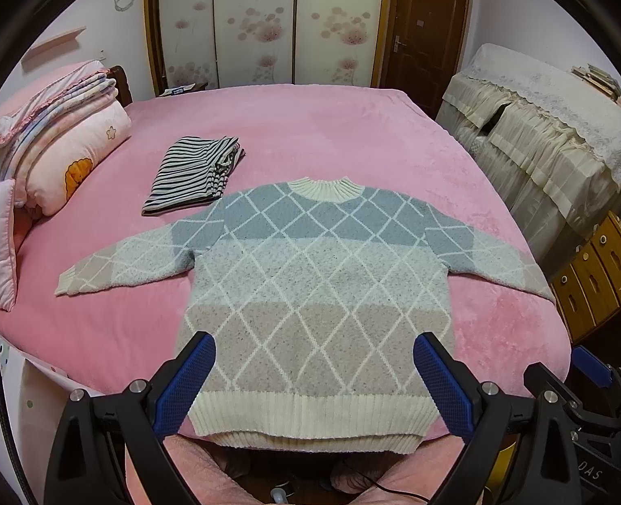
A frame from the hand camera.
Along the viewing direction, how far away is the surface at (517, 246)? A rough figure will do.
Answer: 48 centimetres
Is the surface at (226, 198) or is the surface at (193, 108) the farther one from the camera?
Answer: The surface at (193, 108)
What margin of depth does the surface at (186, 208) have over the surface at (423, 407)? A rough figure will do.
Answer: 24 centimetres
